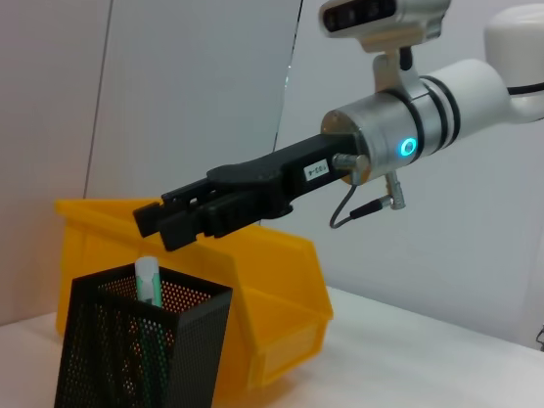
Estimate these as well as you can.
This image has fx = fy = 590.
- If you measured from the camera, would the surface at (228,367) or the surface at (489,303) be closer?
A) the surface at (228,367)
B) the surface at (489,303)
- A
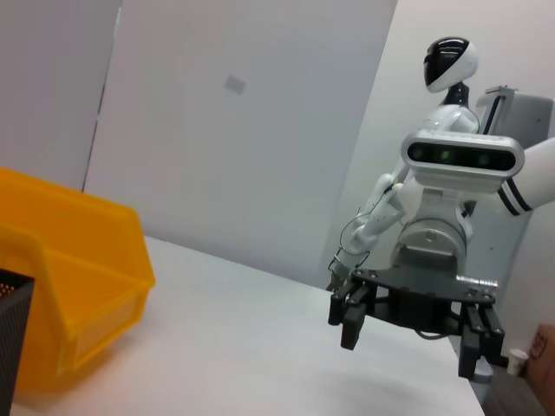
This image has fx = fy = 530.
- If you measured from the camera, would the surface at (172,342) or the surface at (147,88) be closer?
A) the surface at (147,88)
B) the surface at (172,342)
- B
